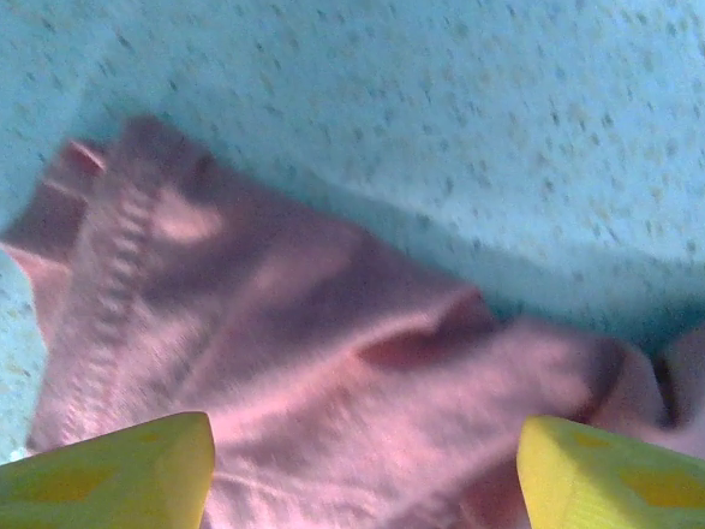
Prompt: Using depth, how far is the surface at column 219, row 469 from the surface at column 410, row 278, in inches? Don't use digits.
Response: Three inches

Prompt: How far back from the lens is the surface at column 608, row 422, in inches? Don't use digits.
Response: Five inches

Prompt: How far away from the viewer does the surface at column 89, row 229 sit, in inches? Don't use digits.
Response: Five inches

Prompt: i need the depth for the surface at column 150, row 415
Give it in inches. Don't use digits.
Response: Five inches

Prompt: In terms of distance to the camera, which is greater: the surface at column 229, row 166 or the surface at column 167, row 166?
Response: The surface at column 229, row 166

